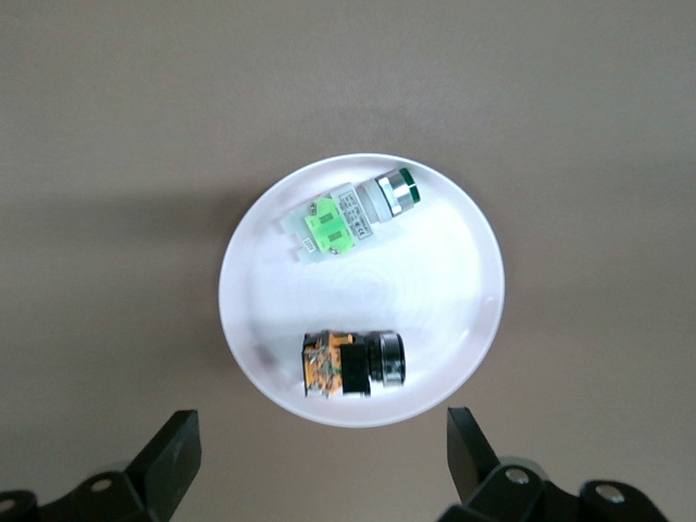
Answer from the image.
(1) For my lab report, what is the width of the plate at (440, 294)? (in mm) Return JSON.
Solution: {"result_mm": 184}
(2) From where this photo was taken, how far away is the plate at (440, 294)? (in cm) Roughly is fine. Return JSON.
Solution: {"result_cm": 29}
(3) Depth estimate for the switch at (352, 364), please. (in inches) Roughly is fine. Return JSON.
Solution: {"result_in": 11}
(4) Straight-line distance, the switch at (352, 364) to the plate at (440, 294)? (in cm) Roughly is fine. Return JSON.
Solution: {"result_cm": 8}
